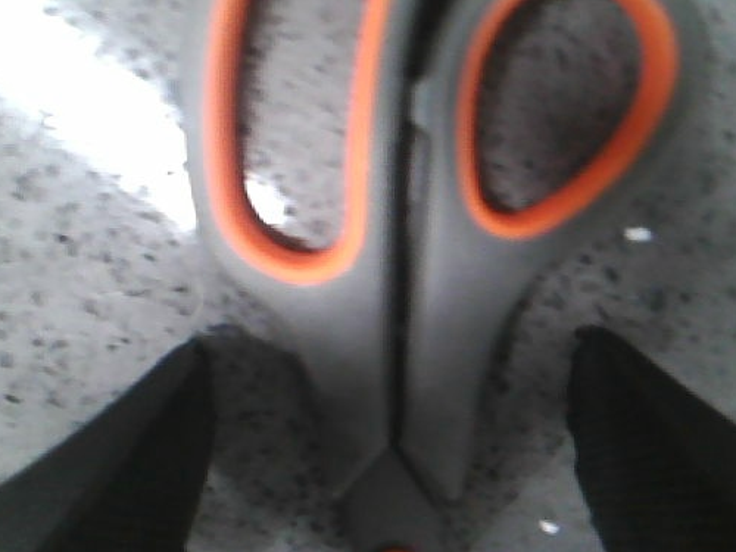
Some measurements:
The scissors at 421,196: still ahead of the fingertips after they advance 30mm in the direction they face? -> nope
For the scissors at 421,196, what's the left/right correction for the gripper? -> I need to move sideways to line up with the scissors at 421,196, and the move is 4mm right.
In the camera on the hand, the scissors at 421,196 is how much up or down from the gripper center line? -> In the eye-in-hand camera, the up/down gap between the gripper's aim and the scissors at 421,196 is 29mm up.
